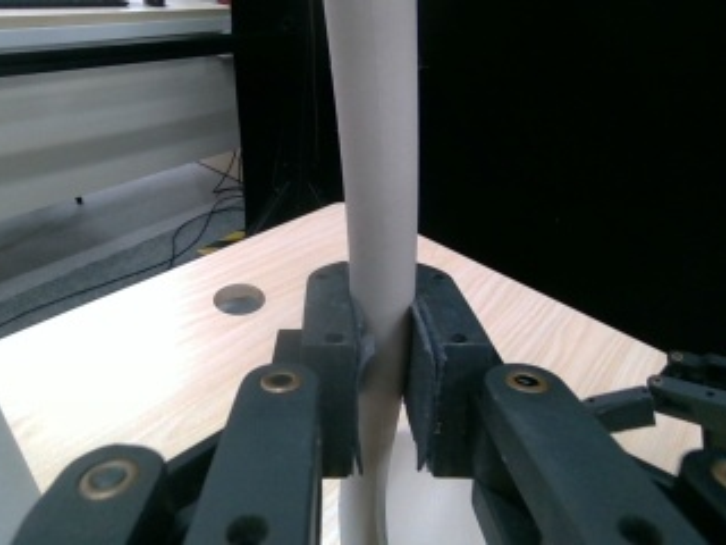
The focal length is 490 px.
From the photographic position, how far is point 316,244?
57.6 centimetres

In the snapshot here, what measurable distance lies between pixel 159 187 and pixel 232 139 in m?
0.408

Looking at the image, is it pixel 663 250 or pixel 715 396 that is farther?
pixel 663 250

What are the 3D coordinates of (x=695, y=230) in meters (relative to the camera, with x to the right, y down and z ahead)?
(0.607, -0.077, 0.941)

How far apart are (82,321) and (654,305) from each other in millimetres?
1044

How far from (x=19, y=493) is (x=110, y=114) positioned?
1523 mm

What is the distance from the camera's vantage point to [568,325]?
1.667ft

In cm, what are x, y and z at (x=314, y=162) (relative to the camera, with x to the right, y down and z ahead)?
(-15.0, -33.3, 148.6)

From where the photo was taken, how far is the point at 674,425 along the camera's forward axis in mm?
413

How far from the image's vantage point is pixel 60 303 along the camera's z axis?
134.6 centimetres

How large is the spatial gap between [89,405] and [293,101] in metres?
1.158

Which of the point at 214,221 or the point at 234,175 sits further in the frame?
the point at 234,175

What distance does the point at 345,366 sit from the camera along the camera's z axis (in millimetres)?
74

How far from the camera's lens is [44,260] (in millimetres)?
1496

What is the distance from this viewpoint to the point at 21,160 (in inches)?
48.89

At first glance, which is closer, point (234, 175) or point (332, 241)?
point (332, 241)

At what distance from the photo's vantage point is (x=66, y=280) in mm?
1431

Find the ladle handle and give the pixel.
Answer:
[375, 171]
